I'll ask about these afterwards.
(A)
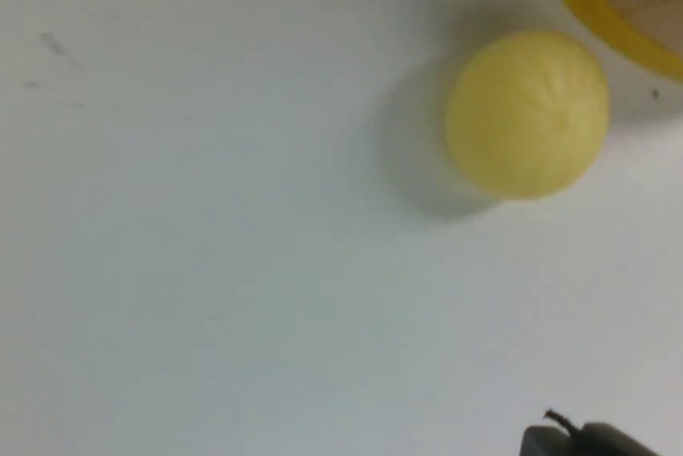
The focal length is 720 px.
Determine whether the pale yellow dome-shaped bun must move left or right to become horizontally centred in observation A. left
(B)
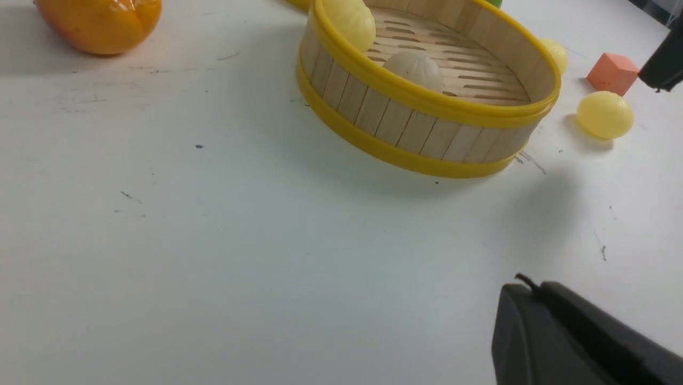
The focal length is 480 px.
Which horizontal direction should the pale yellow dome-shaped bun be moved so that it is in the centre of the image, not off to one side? left
